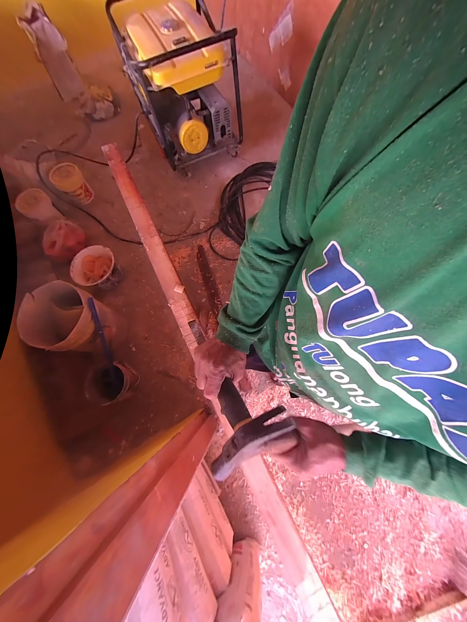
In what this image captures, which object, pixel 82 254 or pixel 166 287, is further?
pixel 82 254

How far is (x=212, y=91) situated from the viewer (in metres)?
1.27

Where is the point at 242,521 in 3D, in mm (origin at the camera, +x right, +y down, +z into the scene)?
(45, 1078, 1077)

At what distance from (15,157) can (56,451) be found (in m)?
1.85

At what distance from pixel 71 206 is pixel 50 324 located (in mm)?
1058

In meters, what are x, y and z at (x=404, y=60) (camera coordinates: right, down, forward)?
(0.077, -0.112, 0.095)

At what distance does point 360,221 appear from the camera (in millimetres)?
143

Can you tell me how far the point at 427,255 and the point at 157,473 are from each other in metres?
0.59

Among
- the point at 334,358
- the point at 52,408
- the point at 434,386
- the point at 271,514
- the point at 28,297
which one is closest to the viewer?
the point at 434,386

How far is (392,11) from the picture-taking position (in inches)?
3.67

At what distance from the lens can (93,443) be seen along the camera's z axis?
117.5 cm

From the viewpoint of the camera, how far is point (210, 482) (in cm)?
103.3

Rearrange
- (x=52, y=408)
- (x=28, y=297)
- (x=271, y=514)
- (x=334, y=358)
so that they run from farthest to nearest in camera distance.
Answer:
(x=52, y=408), (x=28, y=297), (x=271, y=514), (x=334, y=358)

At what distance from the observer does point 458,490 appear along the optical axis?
0.843 feet

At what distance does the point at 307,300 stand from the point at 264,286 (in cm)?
10.2

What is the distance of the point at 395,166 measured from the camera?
11.8cm

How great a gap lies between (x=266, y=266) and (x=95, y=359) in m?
1.22

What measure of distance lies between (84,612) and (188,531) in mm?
699

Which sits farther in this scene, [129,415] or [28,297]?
[129,415]

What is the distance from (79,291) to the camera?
0.98 meters

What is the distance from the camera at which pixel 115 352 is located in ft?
3.98

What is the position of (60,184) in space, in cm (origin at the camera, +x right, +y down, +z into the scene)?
(-117.6, -86.1, 143.5)

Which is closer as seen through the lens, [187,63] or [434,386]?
[434,386]
